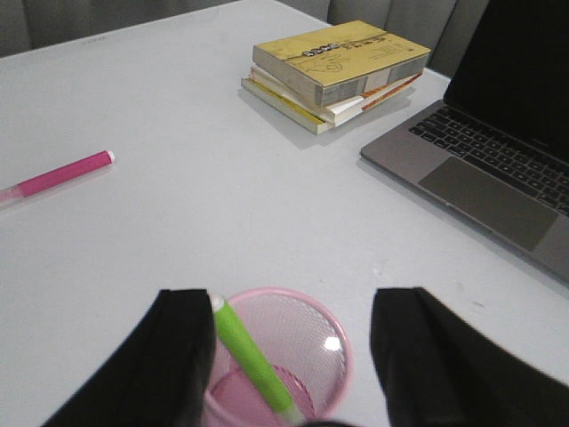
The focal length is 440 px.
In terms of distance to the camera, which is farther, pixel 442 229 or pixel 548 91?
pixel 548 91

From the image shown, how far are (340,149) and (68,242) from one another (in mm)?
327

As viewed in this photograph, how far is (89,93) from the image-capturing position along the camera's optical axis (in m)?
0.589

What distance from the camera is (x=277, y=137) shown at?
56.3 centimetres

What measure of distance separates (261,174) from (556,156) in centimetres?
39.0

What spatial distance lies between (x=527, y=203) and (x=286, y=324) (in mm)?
364

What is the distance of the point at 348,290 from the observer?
40.1cm

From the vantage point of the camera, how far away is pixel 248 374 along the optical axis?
0.864 feet

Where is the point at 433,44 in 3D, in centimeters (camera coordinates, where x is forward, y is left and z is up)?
(100.9, -34.7, 36.4)

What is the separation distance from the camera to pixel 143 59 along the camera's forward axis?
0.675 metres

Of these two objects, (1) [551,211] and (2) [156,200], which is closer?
(2) [156,200]

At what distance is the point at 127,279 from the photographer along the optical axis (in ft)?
1.263

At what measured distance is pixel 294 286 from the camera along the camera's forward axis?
397 mm

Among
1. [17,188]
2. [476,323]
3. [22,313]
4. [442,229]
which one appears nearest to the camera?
[22,313]

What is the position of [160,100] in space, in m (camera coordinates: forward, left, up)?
(0.597, 0.164, 0.139)

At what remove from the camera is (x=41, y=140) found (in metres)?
0.508

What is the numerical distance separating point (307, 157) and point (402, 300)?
441 millimetres

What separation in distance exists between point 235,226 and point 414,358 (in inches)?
14.29

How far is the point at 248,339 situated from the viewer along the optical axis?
0.829 ft

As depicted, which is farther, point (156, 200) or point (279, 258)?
point (156, 200)

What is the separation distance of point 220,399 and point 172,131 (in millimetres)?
348

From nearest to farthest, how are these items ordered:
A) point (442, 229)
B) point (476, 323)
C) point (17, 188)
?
point (476, 323)
point (17, 188)
point (442, 229)

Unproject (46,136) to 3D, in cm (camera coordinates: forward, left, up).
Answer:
(51.4, 27.3, 7.7)
